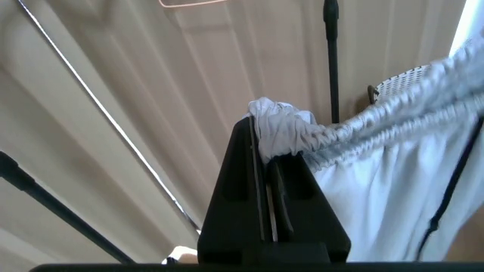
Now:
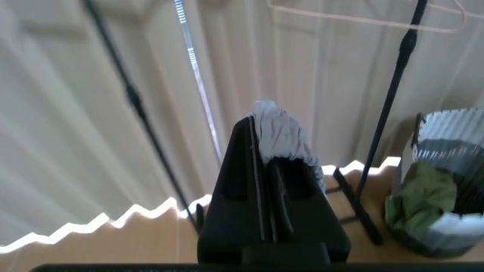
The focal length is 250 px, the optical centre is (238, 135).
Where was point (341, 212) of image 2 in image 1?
hidden
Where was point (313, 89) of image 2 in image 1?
[251, 91]
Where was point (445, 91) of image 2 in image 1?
[386, 59]
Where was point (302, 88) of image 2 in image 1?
[239, 93]
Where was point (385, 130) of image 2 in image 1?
[343, 115]
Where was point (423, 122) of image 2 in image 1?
[375, 94]
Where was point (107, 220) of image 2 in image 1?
out of view
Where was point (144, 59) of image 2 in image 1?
[28, 108]
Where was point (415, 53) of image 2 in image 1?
[343, 26]
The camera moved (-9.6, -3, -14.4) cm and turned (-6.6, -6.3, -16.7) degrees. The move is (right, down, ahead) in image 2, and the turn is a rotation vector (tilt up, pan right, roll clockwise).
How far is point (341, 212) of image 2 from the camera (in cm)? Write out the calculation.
In image 1: hidden, so can't triangulate
Depth by eye ≈ 118.0 cm
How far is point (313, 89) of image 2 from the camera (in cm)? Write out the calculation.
In image 1: (251, 91)
Lens distortion: small
With the camera's turn undone = (251, 91) rotated by (6.6, 6.3, 16.7) degrees = (296, 70)
Shift in y = 70 - 89 = -19 px
Pixels from centre = 70 - 135 = -65 px
Depth = (focal length × move down - pixels from centre × move ahead) / shift = (250 × (-3) - (-65) × (-14.4)) / (-19) = (-750 - 936) / (-19) = -1686 / (-19) = 88.7 cm
